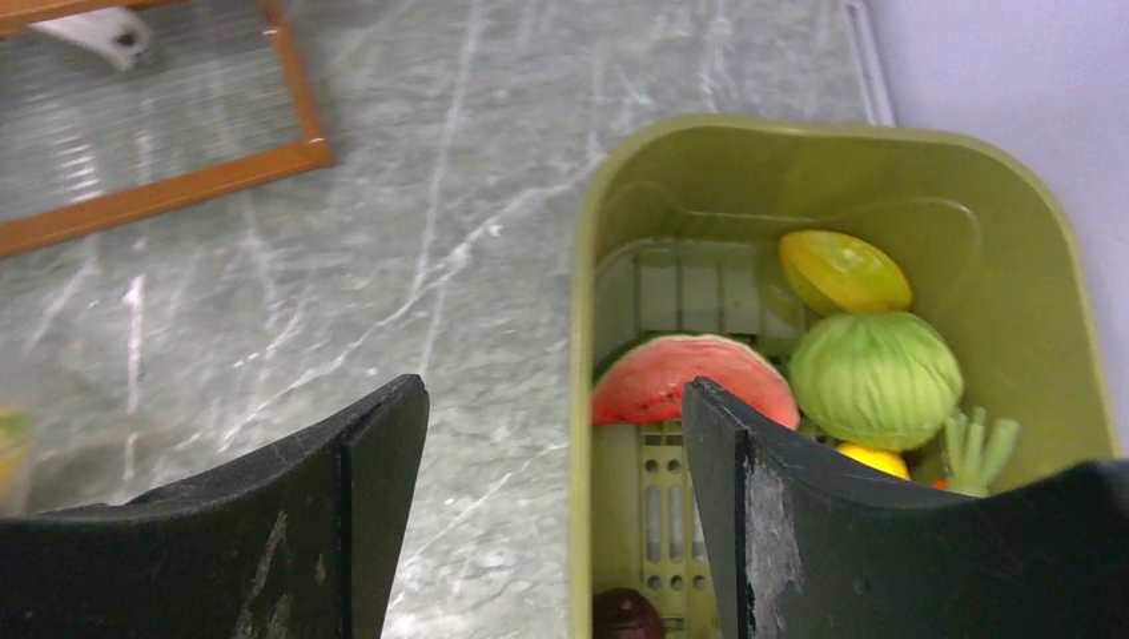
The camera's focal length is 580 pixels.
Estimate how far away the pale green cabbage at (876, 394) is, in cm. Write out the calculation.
True size ≈ 8.2 cm
Endpoints: (873, 314), (878, 447)
Apparent size = √((878 − 873)² + (447 − 314)²) = 133 px
Depth = focal length × true size ÷ apparent size = 580 × 8.2 ÷ 133 = 35.8 cm
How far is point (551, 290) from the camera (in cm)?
44.7
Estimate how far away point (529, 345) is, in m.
0.435
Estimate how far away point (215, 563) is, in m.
0.063
